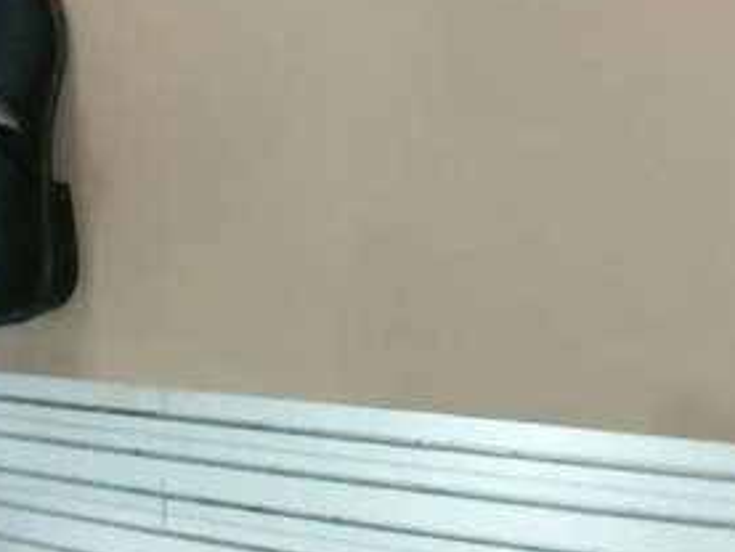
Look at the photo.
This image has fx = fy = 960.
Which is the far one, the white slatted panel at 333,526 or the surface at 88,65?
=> The white slatted panel at 333,526 lies farther out.
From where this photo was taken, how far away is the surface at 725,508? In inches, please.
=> Close to 21.7 in.
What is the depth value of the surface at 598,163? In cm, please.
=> About 43.9 cm.
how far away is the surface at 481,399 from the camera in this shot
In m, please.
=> Depth: 0.462 m.
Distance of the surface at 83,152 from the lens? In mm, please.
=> Approximately 535 mm.
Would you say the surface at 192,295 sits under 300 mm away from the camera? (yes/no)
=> no
